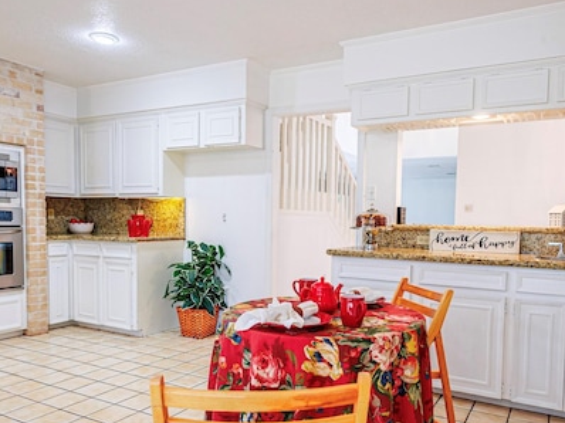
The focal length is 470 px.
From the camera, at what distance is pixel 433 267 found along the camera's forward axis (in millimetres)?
3121

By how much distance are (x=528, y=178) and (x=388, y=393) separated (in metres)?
4.89

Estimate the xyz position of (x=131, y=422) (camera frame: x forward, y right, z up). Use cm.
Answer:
(273, -88, -123)

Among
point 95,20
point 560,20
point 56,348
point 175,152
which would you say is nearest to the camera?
point 560,20

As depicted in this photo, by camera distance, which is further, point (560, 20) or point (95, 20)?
point (95, 20)

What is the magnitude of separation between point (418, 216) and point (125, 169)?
253 inches

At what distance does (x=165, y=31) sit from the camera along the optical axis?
376 cm

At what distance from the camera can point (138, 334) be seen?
4.70 meters

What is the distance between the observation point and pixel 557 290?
107 inches

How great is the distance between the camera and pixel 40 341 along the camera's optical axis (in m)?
4.51

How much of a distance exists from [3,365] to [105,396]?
121 cm

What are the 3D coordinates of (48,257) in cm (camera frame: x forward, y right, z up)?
(493, -237, -48)

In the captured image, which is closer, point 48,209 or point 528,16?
point 528,16

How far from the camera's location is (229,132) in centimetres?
453

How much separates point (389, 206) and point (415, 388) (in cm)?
254

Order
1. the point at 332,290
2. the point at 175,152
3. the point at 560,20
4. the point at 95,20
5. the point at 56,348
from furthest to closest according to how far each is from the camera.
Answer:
the point at 175,152 > the point at 56,348 > the point at 95,20 > the point at 560,20 > the point at 332,290

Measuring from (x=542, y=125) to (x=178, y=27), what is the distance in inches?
169

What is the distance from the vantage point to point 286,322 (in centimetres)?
157

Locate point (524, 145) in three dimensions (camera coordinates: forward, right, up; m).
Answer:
(5.57, 2.88, 0.78)

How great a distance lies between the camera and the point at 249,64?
14.4 ft

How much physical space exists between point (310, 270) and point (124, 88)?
2768mm

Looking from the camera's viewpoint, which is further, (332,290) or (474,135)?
(474,135)

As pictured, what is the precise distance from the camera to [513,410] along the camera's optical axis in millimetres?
2882
